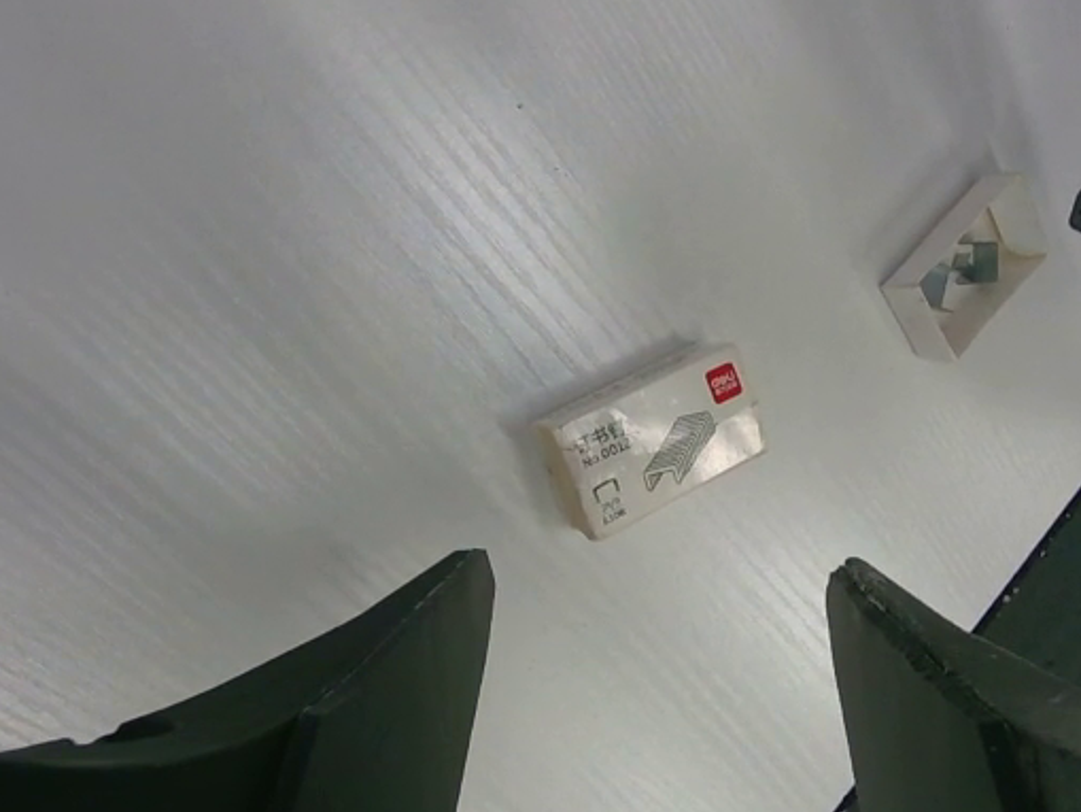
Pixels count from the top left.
Taking its longest dimension, the small white box seen at 655,434 measures about 0.054 m.
The small white box seen at 655,434 has a width of 0.031 m.
The small white box seen at 655,434 lies at roughly 0.197 m from the camera.
